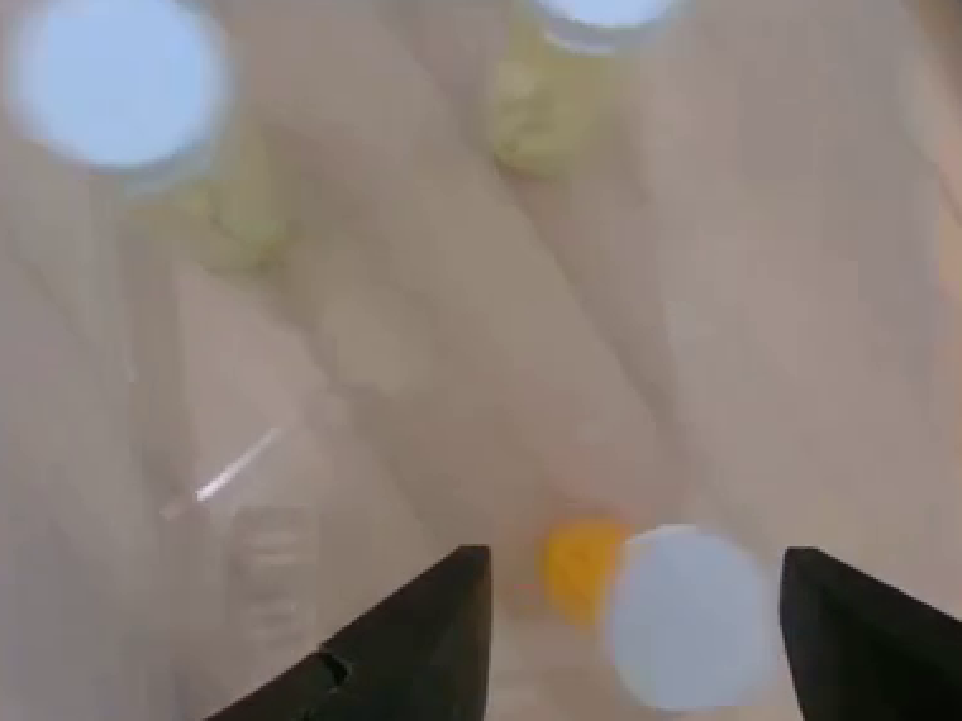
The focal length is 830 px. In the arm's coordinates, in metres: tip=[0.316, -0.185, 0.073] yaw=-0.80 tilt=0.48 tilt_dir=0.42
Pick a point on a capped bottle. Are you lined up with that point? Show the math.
Capped bottle: at (656, 608)
Spot straight below the gripper: (569, 552)
Error right in the image ≈ 0.001 m
Error up in the image ≈ -0.004 m
Image right, in the arm's axes = (cos(yaw), sin(yaw)) = (cos(-0.80), sin(-0.80)) = (0.697, -0.717)
Image up, in the arm's axes = (-sin(yaw), cos(yaw)) = (0.717, 0.697)
Move = error right * image right + error up * image up = 0.001 * (0.697, -0.717) + (-0.004) * (0.717, 0.697) = (-0.002, -0.004) m
Target = tip + move = (0.316, -0.185) + (-0.002, -0.004) = (0.314, -0.189) m
Length of the move = sqrt((-0.002)^2 + (-0.004)^2) = 0.004 m
Lined up (within 0.02 m)? 0.004 < 0.02, so yes
